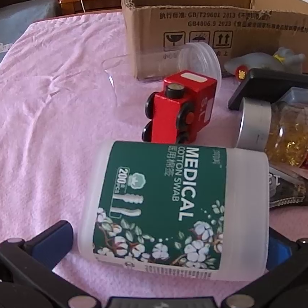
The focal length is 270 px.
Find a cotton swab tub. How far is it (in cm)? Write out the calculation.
Location: (175, 210)
Edges: (170, 275), (178, 145)
Size in pixels = sqrt((178 - 170)**2 + (275 - 145)**2) = 130 px
Physical size ~ 5.8 cm
Depth = focal length * physical size / size in pixels = 270 * 5.8 / 130 = 12.0 cm
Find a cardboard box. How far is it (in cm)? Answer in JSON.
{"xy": [221, 26], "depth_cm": 22.4}
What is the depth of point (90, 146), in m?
0.199
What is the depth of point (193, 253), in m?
0.103
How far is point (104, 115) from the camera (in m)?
0.223
